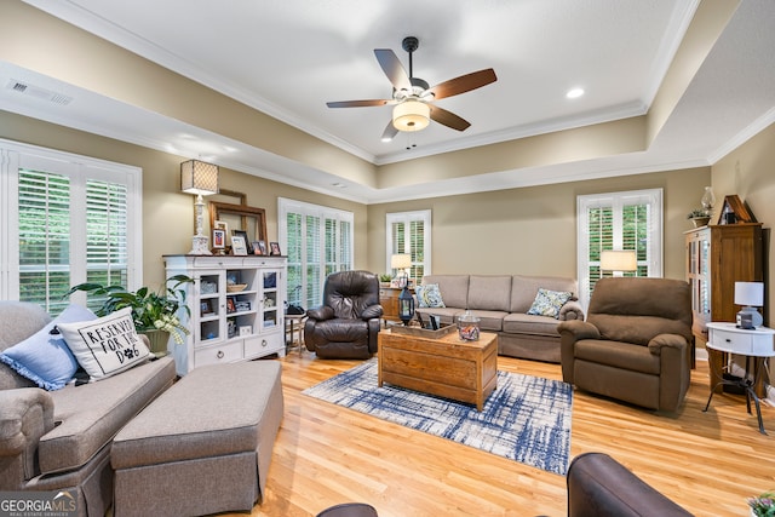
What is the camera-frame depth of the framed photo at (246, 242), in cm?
433.2
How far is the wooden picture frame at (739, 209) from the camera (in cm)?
322.5
